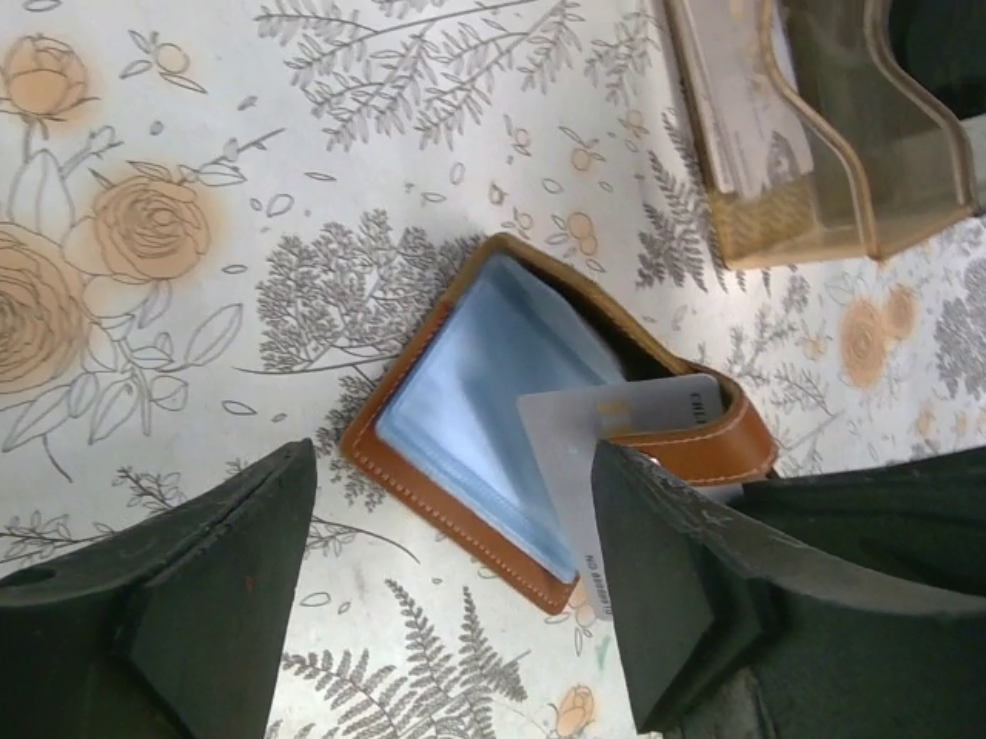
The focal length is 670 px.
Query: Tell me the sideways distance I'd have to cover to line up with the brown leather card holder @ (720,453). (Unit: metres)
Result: Right 0.064 m.
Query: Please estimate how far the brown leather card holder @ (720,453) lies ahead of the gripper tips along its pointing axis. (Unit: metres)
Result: Approx. 0.007 m.
